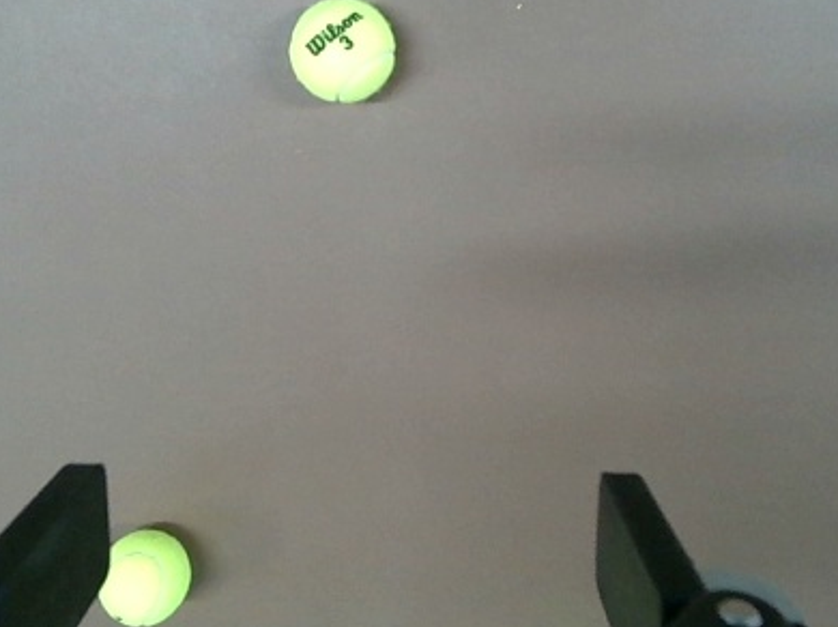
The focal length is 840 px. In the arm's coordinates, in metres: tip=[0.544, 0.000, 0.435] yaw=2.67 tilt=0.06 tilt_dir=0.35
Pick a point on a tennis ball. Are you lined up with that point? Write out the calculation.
Tennis ball: at (344, 39)
Spot straight below the gripper: (418, 209)
Error right in the image ~ -0.042 m
Error up in the image ~ 0.117 m
Image right, in the arm's axes = (cos(yaw), sin(yaw)) = (cos(2.67), sin(2.67)) = (-0.891, 0.454)
Image up, in the arm's axes = (-sin(yaw), cos(yaw)) = (-0.454, -0.891)
Move = error right * image right + error up * image up = -0.042 * (-0.891, 0.454) + 0.117 * (-0.454, -0.891) = (-0.016, -0.123) m
New position = tip + move = (0.544, 0.000) + (-0.016, -0.123) = (0.528, -0.123) m
Length of the move = sqrt((-0.016)**2 + (-0.123)**2) = 0.124 m
Lined up (within 0.02 m)? 0.124 >= 0.02, so no
